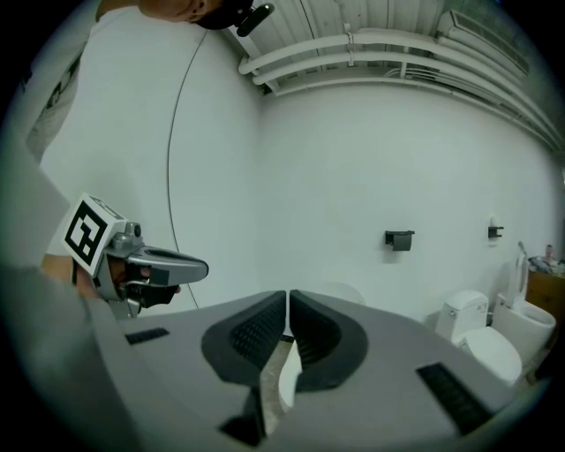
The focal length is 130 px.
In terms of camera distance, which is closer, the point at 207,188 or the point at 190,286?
the point at 190,286

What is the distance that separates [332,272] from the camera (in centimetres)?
93.7

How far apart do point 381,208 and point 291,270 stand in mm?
824

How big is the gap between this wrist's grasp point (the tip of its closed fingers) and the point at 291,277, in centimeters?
101.4

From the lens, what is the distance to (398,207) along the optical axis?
2.544 ft

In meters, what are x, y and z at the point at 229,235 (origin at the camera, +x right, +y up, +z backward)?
(-0.390, -0.072, -0.866)

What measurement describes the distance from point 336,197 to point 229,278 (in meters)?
0.955

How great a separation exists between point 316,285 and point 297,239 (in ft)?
1.291

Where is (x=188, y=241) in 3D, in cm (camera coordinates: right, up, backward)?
(-50.2, -8.5, -58.5)

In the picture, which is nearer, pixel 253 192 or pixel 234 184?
pixel 234 184

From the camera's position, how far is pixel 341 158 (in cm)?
91.5

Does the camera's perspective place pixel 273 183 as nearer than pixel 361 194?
No

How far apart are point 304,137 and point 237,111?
595 mm

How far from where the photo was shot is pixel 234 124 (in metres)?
0.849

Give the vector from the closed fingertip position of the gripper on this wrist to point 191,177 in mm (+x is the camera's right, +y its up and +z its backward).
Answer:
(-498, 304, -484)

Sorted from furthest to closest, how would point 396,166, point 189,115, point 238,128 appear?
point 238,128 → point 396,166 → point 189,115

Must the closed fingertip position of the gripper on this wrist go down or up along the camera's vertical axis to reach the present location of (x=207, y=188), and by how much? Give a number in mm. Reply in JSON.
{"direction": "up", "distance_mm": 263}

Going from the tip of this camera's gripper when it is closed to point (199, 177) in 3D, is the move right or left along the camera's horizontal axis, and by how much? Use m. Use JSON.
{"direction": "left", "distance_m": 0.478}

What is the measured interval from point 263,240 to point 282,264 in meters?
0.258

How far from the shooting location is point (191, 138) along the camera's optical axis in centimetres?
55.6

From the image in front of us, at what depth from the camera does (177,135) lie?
479 mm

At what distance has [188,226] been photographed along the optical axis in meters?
0.588

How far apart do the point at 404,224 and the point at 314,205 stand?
675mm

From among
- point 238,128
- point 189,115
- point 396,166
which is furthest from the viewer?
point 238,128

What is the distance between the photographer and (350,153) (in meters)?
0.889

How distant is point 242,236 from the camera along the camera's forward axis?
983 millimetres

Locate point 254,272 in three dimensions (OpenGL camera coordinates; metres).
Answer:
(-0.283, -0.416, -1.107)
